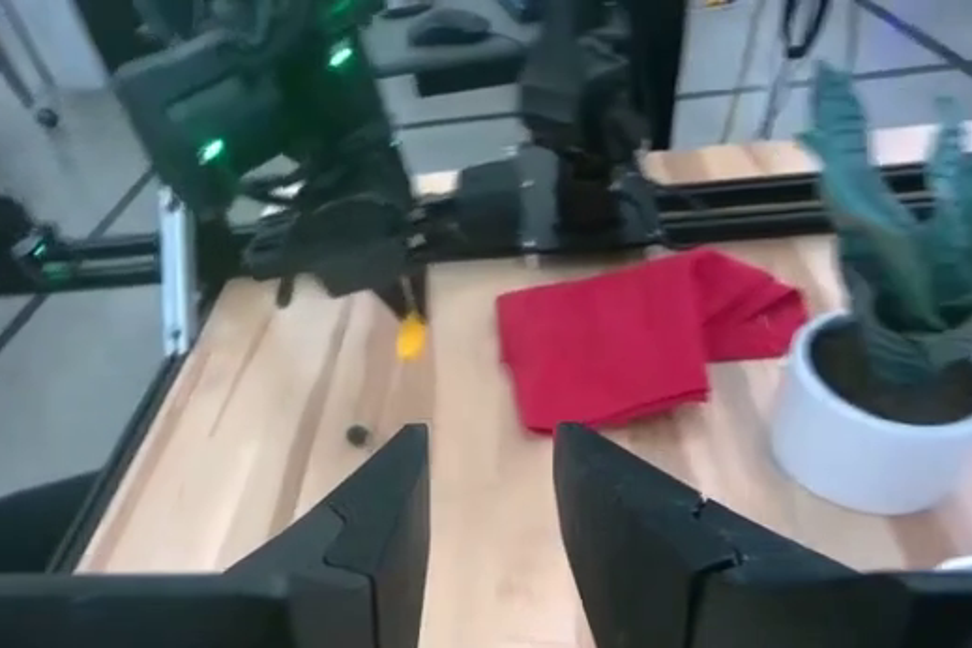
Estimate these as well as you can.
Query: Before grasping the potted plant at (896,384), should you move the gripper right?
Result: Yep
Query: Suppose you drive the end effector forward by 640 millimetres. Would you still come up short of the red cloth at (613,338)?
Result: Nope
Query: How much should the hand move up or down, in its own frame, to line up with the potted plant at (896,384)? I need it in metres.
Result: The up/down offset of the potted plant at (896,384) from the tool axis, in the gripper's own frame, is 0.081 metres down.
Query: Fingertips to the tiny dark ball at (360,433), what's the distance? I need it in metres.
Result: Close to 0.339 metres.
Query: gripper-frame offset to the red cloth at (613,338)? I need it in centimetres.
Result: The fingertips will meet the red cloth at (613,338) after a gripper-frame move of 12.0 centimetres to the right, 10.0 centimetres down and 32.4 centimetres forward.
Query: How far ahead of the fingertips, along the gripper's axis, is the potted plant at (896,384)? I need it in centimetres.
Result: The potted plant at (896,384) is 20.1 centimetres ahead.
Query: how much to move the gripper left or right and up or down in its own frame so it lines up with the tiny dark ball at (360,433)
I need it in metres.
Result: Shift 0.065 metres to the left and 0.161 metres down.
